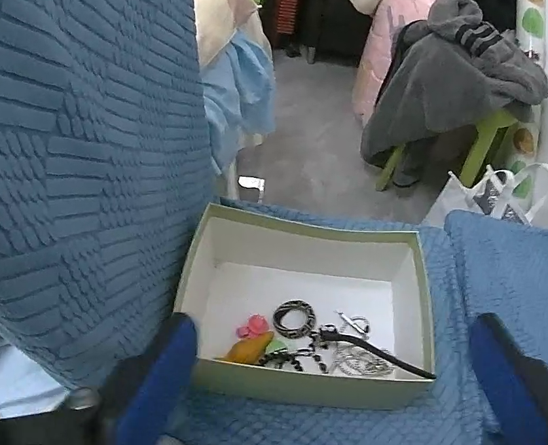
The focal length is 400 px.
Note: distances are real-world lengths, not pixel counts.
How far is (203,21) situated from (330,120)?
0.992m

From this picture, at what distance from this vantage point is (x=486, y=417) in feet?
1.289

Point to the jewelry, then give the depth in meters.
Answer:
[330, 348], 0.452 meters

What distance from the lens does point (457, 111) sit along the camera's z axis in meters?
0.845

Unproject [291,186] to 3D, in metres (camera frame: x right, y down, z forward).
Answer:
(0.053, -0.110, 1.221)

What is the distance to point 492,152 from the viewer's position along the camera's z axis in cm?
97.9

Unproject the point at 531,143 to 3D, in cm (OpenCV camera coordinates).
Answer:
(72.5, -22.4, 96.1)

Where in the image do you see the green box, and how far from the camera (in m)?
(219, 371), 0.345 m

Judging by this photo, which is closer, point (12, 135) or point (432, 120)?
point (12, 135)

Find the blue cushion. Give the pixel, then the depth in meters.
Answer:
[337,433], 0.385 meters

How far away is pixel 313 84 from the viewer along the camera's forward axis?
1.616 m

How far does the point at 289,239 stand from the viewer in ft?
1.515

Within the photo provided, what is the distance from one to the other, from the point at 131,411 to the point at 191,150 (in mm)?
382

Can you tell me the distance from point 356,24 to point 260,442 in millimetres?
1602

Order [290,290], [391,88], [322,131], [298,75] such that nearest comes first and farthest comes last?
[290,290] → [391,88] → [322,131] → [298,75]

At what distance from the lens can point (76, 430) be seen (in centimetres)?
7.0

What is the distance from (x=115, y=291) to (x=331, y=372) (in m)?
0.264

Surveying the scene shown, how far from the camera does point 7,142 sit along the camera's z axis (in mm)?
158

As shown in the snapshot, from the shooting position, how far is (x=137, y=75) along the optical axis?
291mm

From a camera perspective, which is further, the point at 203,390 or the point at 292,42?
the point at 292,42
